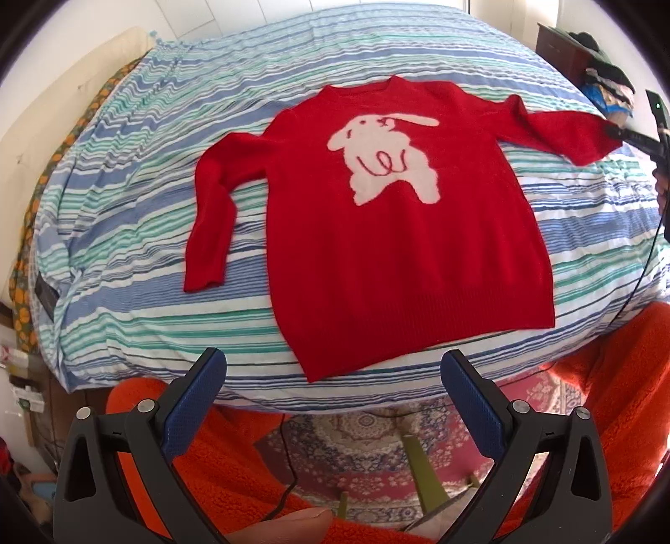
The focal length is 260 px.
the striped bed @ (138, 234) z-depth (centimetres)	37.8
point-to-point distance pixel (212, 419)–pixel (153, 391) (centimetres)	8.6
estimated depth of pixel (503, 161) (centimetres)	27.8
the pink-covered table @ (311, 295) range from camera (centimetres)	no pink-covered table visible
